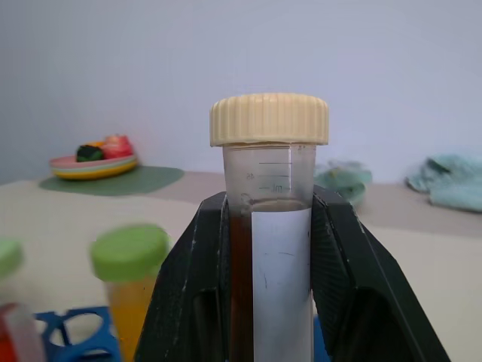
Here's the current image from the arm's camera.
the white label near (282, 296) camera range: 78 millimetres
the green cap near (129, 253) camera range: 129 millimetres
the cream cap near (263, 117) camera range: 72 millimetres
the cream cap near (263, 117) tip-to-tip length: 32 millimetres
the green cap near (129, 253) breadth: 33 millimetres
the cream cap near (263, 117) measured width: 12 millimetres
